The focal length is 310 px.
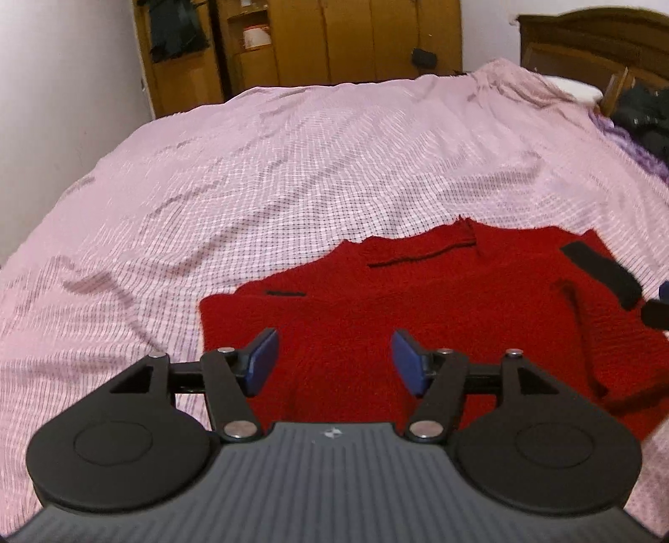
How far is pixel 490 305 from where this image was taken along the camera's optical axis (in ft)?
0.795

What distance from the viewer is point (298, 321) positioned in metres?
0.245

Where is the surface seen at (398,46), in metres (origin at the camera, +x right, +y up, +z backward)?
(0.527, 1.865, -2.093)

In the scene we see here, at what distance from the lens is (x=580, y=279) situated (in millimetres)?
239

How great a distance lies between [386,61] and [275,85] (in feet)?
3.121

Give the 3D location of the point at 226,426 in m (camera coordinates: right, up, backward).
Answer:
(-0.024, -0.035, -0.061)

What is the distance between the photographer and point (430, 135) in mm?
560

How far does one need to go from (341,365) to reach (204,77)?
3.109 meters

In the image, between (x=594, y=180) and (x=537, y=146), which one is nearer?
(x=594, y=180)

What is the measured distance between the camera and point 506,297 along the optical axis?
245 mm

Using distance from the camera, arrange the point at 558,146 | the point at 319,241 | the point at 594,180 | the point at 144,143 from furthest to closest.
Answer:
the point at 144,143 > the point at 558,146 > the point at 594,180 > the point at 319,241

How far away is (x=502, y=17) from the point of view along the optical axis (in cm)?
143.8

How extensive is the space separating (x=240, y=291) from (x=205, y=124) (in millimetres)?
829

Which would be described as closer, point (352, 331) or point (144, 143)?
point (352, 331)

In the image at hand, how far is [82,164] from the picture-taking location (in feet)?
5.389

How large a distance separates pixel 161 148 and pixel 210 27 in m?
2.403

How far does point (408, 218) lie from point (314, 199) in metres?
0.127

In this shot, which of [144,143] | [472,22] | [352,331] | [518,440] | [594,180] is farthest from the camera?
[472,22]

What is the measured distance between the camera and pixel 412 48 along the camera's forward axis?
2.109 meters

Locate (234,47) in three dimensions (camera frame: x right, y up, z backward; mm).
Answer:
(-938, 2091, -2307)

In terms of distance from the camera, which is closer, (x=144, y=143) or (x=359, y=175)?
(x=359, y=175)

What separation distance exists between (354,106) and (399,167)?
1.589 ft

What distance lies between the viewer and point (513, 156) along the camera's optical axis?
0.490 metres
